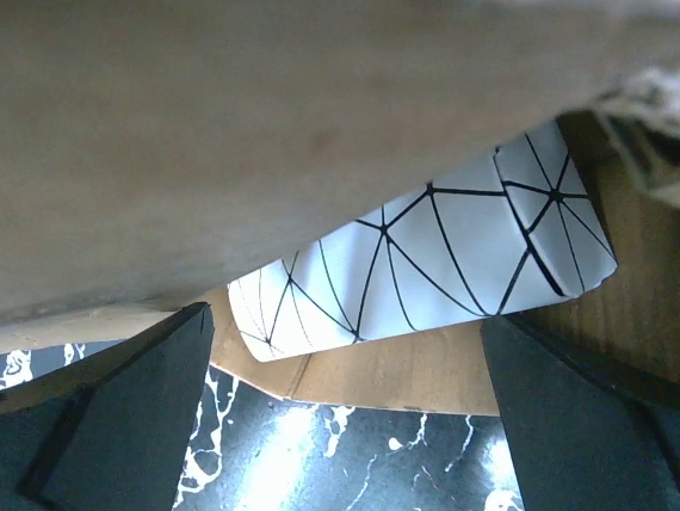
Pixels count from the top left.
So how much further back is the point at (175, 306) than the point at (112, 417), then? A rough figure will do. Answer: 5 centimetres.
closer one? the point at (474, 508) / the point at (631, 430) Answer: The point at (631, 430).
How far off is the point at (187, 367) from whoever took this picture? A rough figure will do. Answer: 13 centimetres.
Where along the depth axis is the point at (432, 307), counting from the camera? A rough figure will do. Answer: 12 centimetres.
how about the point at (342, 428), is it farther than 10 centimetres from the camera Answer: Yes.
